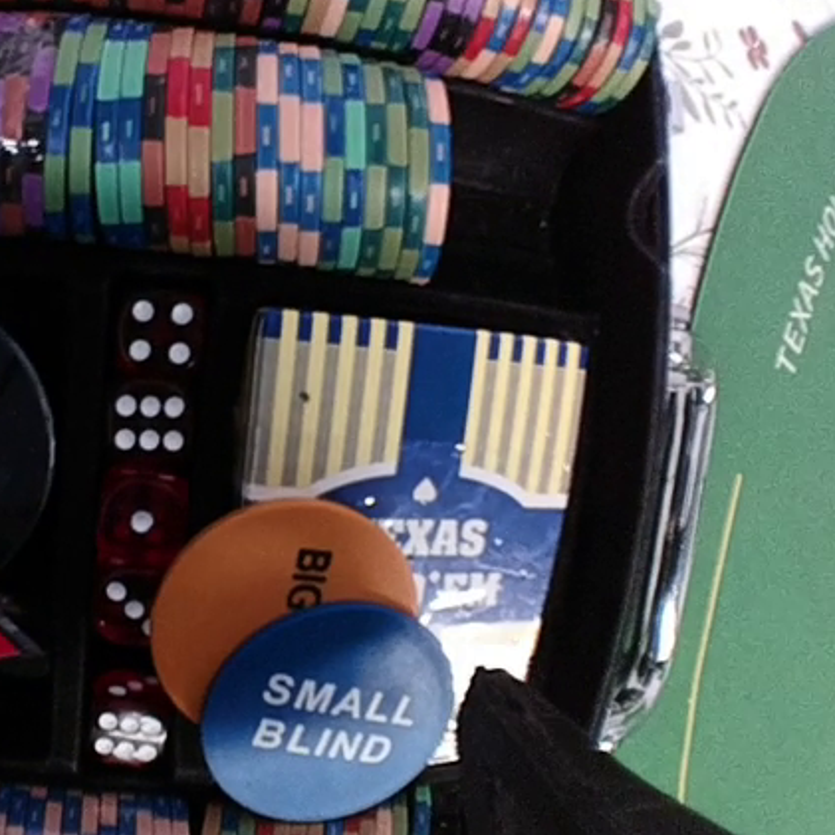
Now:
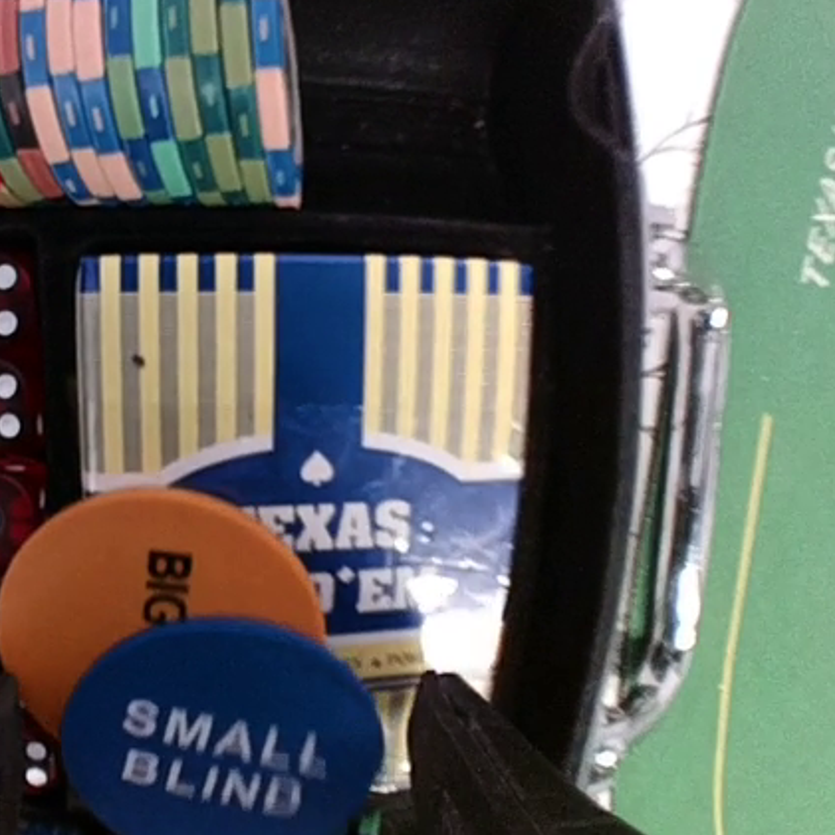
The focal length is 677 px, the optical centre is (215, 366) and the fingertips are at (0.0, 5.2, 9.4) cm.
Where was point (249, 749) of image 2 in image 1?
[358, 711]
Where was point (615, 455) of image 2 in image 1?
[640, 495]
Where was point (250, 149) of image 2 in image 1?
[414, 242]
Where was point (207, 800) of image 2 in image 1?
[319, 756]
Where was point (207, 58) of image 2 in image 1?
[398, 169]
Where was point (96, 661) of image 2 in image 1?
[246, 641]
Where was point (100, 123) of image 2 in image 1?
[311, 207]
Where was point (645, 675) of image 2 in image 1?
[632, 680]
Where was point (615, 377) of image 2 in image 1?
[644, 437]
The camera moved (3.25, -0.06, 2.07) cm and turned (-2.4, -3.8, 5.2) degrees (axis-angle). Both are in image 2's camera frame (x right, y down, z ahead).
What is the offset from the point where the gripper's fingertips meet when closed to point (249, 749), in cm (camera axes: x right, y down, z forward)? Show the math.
Match in image 1: (358, 711)
Lens distortion: too large to triangulate
Estimated depth ≈ 8.6 cm
Right of the camera ≈ 0.5 cm
Down from the camera ≈ 5.5 cm
Offset = (right, down, depth) - fingertips = (0.5, 5.5, 8.6) - (0.0, 5.2, 9.4) = (0.5, 0.3, -0.8) cm
Would closing now pinch that exact spot? yes
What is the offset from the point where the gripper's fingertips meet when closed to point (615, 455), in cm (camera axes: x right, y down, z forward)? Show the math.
Match in image 1: (640, 495)
Lens distortion: too large to triangulate
Estimated depth ≈ 8.5 cm
Right of the camera ≈ 5.7 cm
Down from the camera ≈ 1.3 cm
Offset = (right, down, depth) - fingertips = (5.7, 1.3, 8.5) - (0.0, 5.2, 9.4) = (5.7, -3.9, -0.9) cm
Would closing now pinch that exact spot? no
